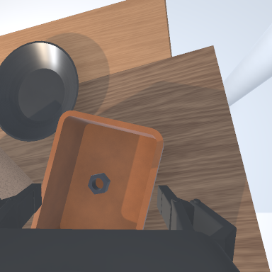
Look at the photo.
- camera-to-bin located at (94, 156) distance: 26.5 cm
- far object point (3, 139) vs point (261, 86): Point (261, 86)
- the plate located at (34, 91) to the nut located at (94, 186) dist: 18.5 cm
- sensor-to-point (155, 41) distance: 26.9 cm
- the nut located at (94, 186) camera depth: 25.4 cm
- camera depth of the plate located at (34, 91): 28.9 cm
